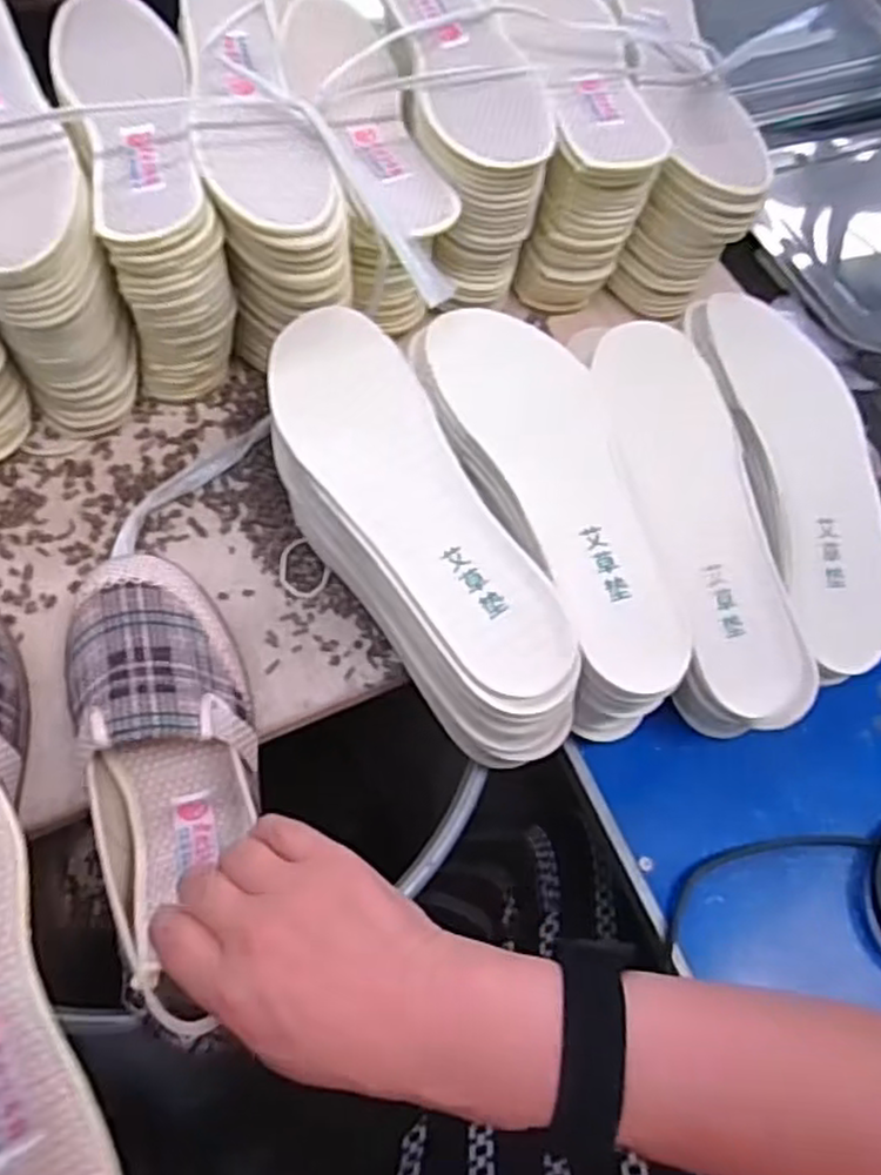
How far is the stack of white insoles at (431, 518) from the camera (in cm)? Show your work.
Edges: (283, 329), (553, 753)
Actual size across the view ≈ 27.7 cm
Size in the image = sqrt((553 - 283)^2 + (753 - 329)^2) = 503 px
Focal length ≈ 850 px
Depth = focal length * actual size / size in the image = 850 * 27.7 / 503 = 46.8 cm
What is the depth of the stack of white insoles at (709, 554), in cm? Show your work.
Edges: (638, 320), (758, 729)
Actual size across the view ≈ 26.7 cm
Size in the image = sqrt((758 - 638)^2 + (729 - 320)^2) = 426 px
Depth = focal length * actual size / size in the image = 850 * 26.7 / 426 = 53.3 cm
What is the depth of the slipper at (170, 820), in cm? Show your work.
Edges: (124, 558), (214, 1031)
Actual size across the view ≈ 23.0 cm
Size in the image = sqrt((214 - 124)^2 + (1031 - 558)^2) = 481 px
Depth = focal length * actual size / size in the image = 850 * 23.0 / 481 = 40.6 cm
